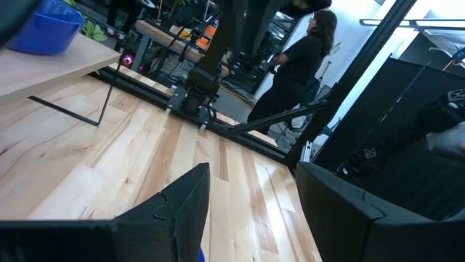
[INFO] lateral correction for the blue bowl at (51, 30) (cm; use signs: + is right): -20.7
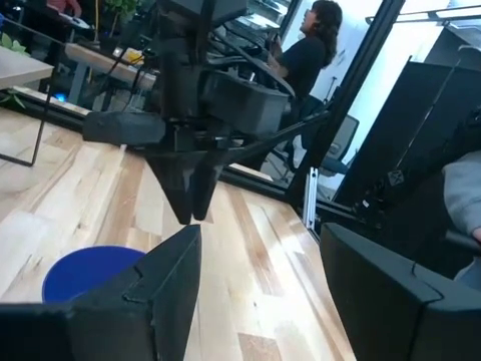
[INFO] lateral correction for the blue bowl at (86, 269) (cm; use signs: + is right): -14.7
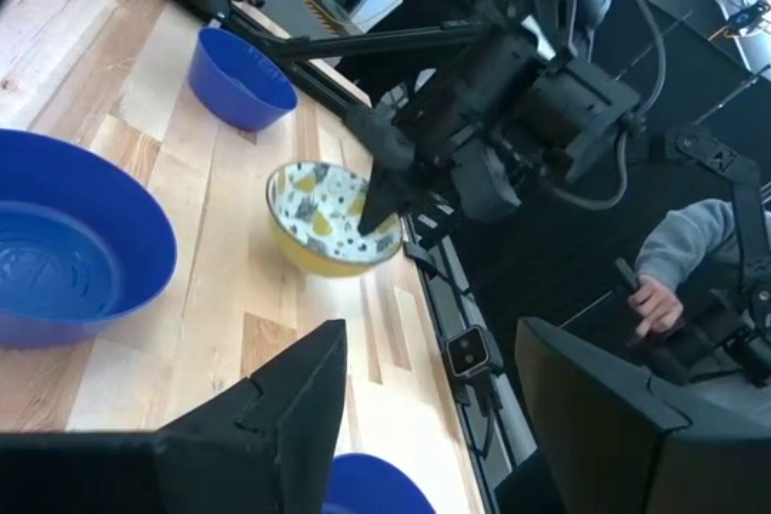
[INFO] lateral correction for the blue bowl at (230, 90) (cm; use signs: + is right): -18.0
